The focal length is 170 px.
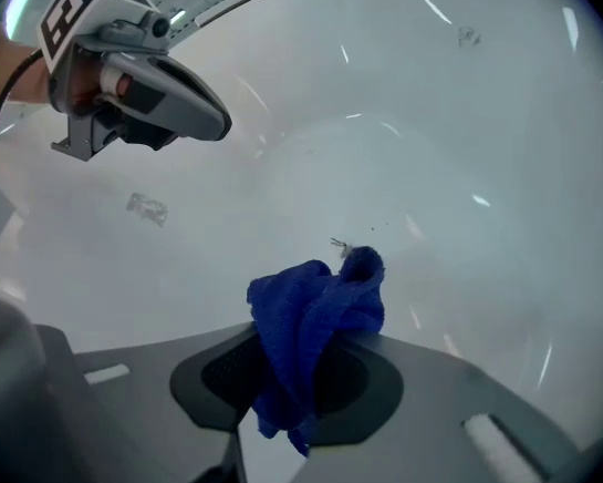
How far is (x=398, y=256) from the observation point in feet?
0.679

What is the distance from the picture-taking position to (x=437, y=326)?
147mm

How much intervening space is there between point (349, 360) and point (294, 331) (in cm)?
3.0

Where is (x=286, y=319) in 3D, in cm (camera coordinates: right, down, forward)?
(-0.8, 4.2, 8.4)

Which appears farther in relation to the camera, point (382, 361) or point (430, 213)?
point (430, 213)

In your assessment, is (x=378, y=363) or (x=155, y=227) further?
(x=155, y=227)

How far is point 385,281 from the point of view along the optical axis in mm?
203

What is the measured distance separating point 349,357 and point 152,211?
0.273 meters

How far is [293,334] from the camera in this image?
8.0cm

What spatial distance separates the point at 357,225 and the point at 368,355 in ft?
0.729

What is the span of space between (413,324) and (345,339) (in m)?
0.150

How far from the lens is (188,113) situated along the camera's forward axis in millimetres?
77

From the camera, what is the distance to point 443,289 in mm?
159

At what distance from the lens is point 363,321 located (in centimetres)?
8.5

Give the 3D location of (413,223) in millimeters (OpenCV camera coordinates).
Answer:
(158, -25, 212)

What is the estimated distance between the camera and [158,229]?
183mm

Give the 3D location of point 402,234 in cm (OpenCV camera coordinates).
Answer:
(14.1, -1.0, 21.6)

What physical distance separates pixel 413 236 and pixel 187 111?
26.9 cm

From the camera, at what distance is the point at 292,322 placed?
3.28 inches

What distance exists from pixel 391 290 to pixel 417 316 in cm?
4.5
